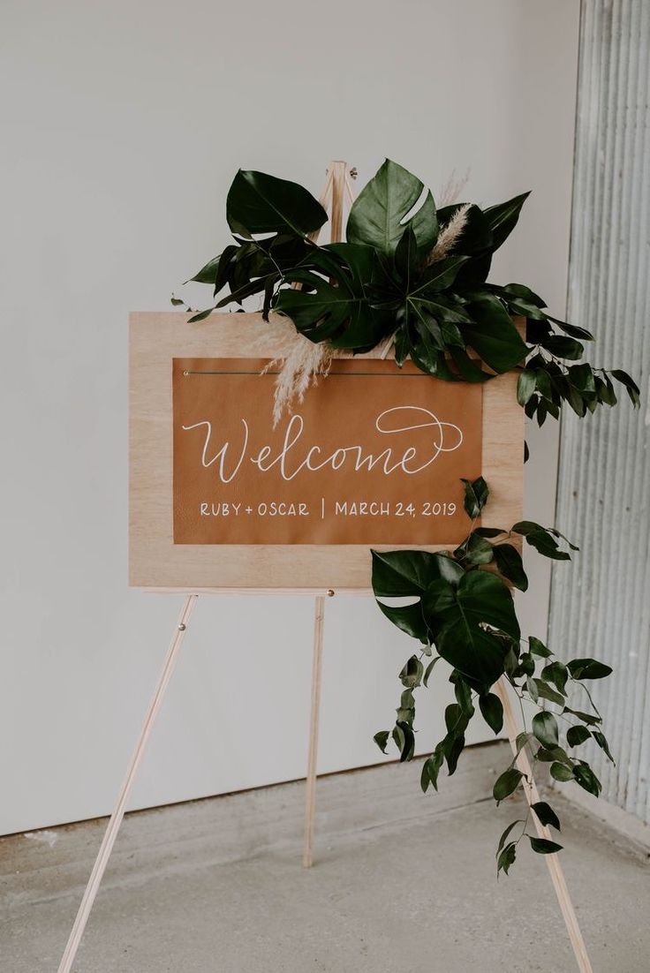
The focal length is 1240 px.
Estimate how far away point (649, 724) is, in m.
3.00
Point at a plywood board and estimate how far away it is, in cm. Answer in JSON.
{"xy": [298, 554], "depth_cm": 229.9}
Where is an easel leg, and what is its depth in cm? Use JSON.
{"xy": [313, 733], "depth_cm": 281.3}
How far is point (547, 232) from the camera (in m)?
3.20
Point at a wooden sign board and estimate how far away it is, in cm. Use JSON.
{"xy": [302, 461], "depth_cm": 229.1}
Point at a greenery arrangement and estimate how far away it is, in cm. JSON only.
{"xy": [445, 340], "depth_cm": 221.0}
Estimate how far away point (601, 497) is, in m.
3.12
